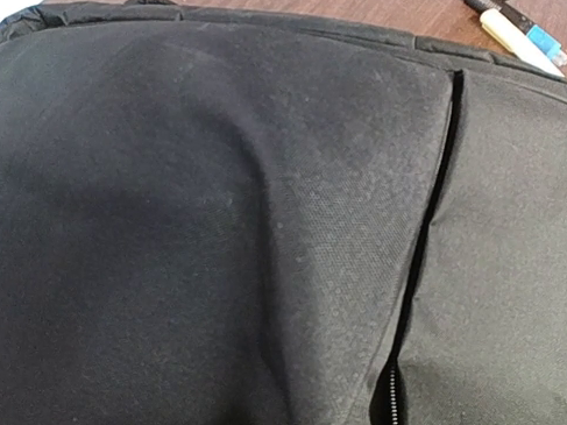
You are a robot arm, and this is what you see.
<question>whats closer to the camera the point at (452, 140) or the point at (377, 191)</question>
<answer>The point at (377, 191).</answer>
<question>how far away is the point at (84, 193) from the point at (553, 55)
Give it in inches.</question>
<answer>15.3 inches.</answer>
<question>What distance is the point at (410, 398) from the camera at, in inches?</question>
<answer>5.0 inches.</answer>
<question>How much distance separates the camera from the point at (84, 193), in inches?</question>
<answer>5.9 inches.</answer>
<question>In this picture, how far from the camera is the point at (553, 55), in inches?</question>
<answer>11.3 inches.</answer>
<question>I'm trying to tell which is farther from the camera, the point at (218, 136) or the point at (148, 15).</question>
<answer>The point at (148, 15).</answer>
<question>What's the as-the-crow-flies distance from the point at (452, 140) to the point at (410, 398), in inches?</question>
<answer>4.1 inches.</answer>
